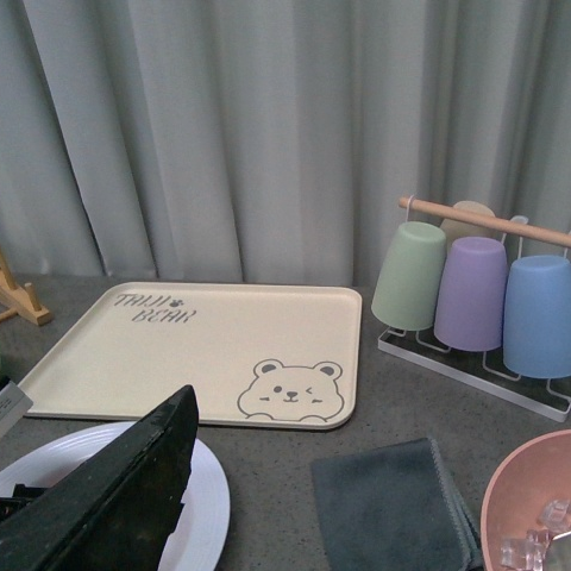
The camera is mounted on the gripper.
Q1. distance gripper fingertips→the pink bowl at pixel column 514, row 487?
A1. The pink bowl at pixel column 514, row 487 is 0.295 m away.

